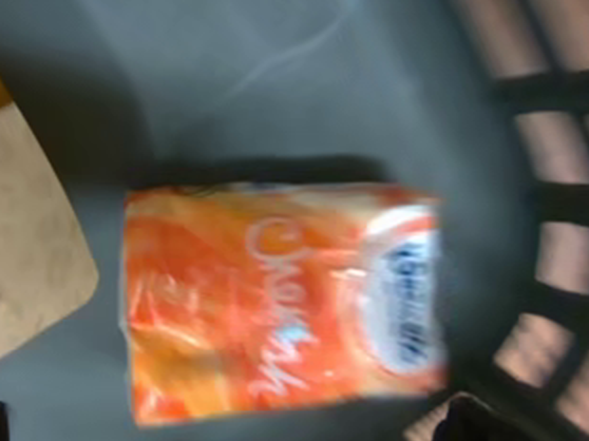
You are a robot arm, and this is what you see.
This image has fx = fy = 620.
Measured across, the orange packet at pixel (280, 272) comes to 7.0 cm.
